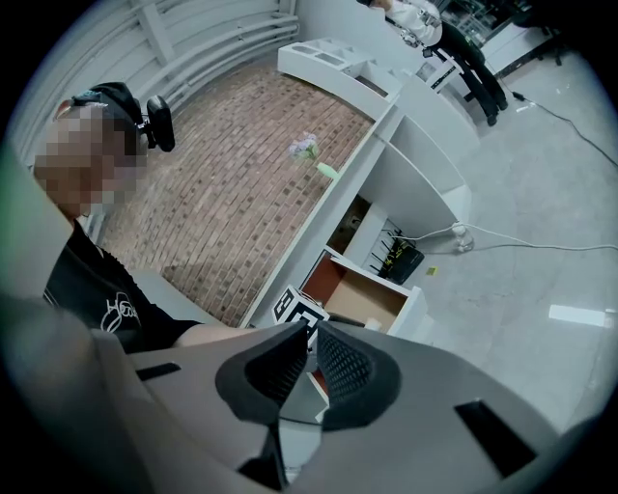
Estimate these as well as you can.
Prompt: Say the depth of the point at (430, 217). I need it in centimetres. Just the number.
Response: 69.5

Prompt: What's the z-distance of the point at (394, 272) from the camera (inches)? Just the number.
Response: 36.5

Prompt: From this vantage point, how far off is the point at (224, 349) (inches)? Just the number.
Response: 2.4

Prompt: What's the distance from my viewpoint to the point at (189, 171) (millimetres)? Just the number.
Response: 875

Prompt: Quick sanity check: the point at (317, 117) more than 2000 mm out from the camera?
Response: no

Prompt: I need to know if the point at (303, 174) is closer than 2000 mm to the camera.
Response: yes

